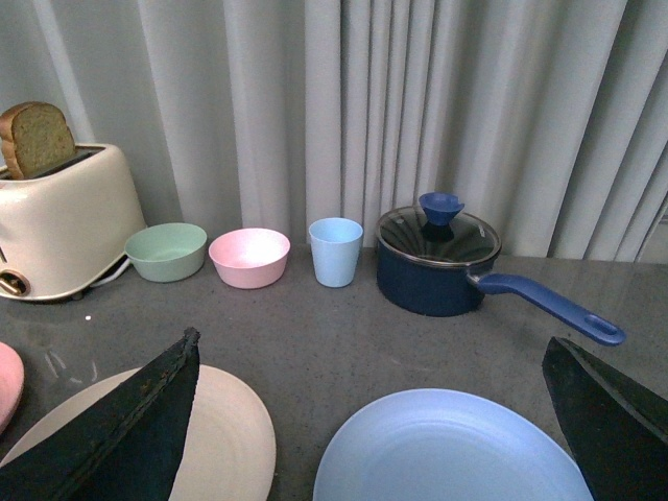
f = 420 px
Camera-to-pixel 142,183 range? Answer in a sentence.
The scene depth at pixel 142,183 is 70.9 cm.

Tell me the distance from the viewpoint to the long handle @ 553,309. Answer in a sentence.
The camera is separated from the long handle @ 553,309 by 43.8 cm.

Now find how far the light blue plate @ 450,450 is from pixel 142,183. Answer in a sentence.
Taking depth into account, pixel 142,183 and the light blue plate @ 450,450 are 62.5 cm apart.

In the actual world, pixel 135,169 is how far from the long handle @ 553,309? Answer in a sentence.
The actual distance between pixel 135,169 and the long handle @ 553,309 is close to 65.1 cm.

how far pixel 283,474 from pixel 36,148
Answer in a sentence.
The real-world distance between pixel 283,474 and pixel 36,148 is approximately 51.8 cm.

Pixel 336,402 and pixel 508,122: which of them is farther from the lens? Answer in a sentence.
Of pixel 336,402 and pixel 508,122, the one with the larger depth is pixel 508,122.

